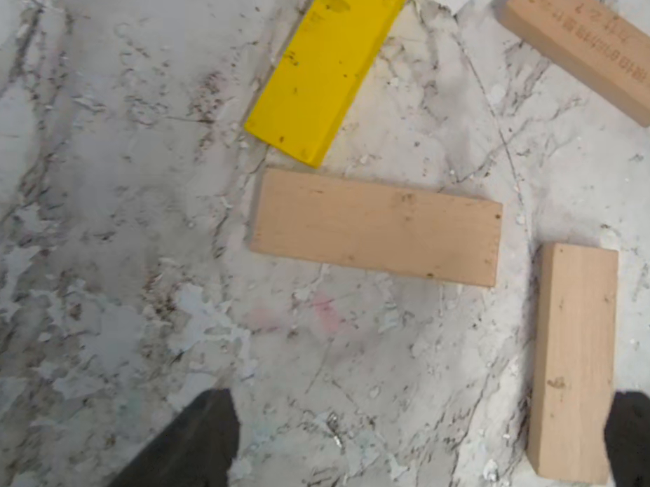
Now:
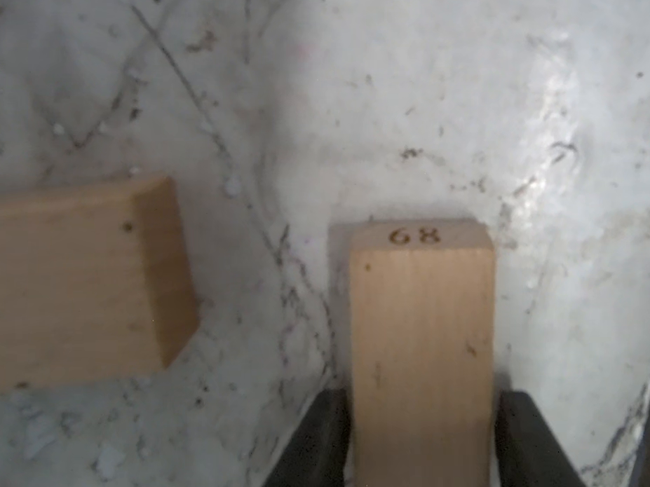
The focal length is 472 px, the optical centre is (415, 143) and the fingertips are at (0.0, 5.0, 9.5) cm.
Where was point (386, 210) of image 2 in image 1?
[587, 245]
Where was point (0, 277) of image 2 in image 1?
[438, 223]
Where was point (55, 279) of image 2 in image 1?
[461, 230]
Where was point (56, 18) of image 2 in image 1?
[467, 127]
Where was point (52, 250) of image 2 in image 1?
[464, 217]
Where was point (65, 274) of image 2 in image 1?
[465, 229]
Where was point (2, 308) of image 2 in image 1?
[434, 236]
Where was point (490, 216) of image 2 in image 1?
[638, 267]
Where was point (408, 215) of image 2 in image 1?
[594, 247]
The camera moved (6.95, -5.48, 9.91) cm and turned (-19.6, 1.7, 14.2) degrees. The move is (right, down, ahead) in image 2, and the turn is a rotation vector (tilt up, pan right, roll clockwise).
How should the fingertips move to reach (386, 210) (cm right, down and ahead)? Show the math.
Same point in image 1: (587, 245)
Lens distortion: small
Without the rotation = (587, 245) rotated by (19.6, -1.7, -14.2) degrees = (571, 40)
Shift in x = 571 − 386 = 185 px
Pixels from centre = 571 − 415 = 156 px
Depth = (focal length × move right − pixels from centre × move ahead) / shift = (472 × 6.95 − 156 × 9.91) / 185 = (3280.4 − 1545.96) / 185 = 1734.44 / 185 = 9.4 cm
Right of the camera = (x − centre x) × depth / focal length = (386 − 415) × 9.4 / 472 = -0.6 cm
Down from the camera = (y − centre y) × depth / focal length = (210 − 143) × 9.4 / 472 = 1.3 cm
Offset = (right, down, depth) − fingertips = (-0.6, 1.3, 9.4) − (0.0, 5.0, 9.5) = (-0.6, -3.7, -0.1) cm
Between the fingers? no
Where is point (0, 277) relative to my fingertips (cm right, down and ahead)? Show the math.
Same point in image 1: (438, 223)
Lens distortion: small
Without the rotation = (438, 223) rotated by (19.6, -1.7, -14.2) degrees = (423, 55)
Shift in x = 423 − 0 = 423 px
Pixels from centre = 423 − 415 = 8 px
Depth = (focal length × move right − pixels from centre × move ahead) / shift = (472 × 6.95 − 8 × 9.91) / 423 = (3280.4 − 79.28) / 423 = 3201.12 / 423 = 7.6 cm
Right of the camera ≈ -6.7 cm
Down from the camera ≈ 2.0 cm
Offset = (right, down, depth) − fingertips = (-6.7, 2.0, 7.6) − (0.0, 5.0, 9.5) = (-6.7, -3.0, -1.9) cm
Between the fingers? no
